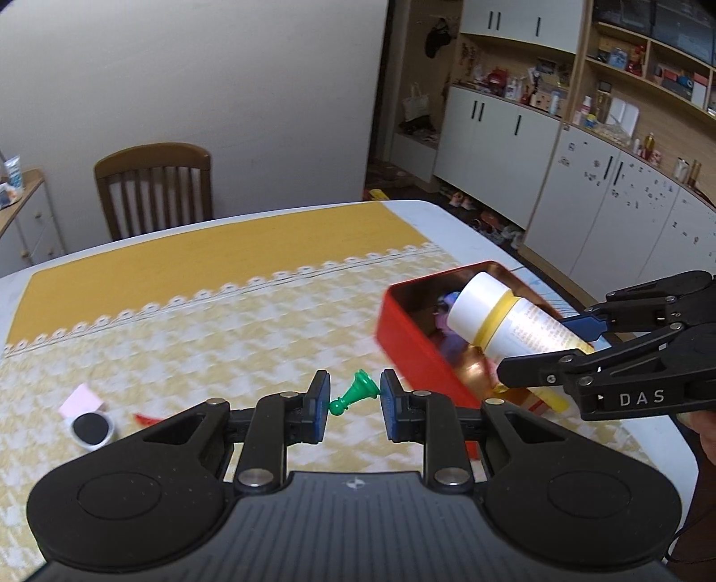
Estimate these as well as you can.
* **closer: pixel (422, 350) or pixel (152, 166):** pixel (422, 350)
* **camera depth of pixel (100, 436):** 207 mm
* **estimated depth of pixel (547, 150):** 1667 mm
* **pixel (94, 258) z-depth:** 417 mm
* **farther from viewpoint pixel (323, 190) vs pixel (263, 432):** pixel (323, 190)
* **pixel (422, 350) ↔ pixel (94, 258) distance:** 507 mm
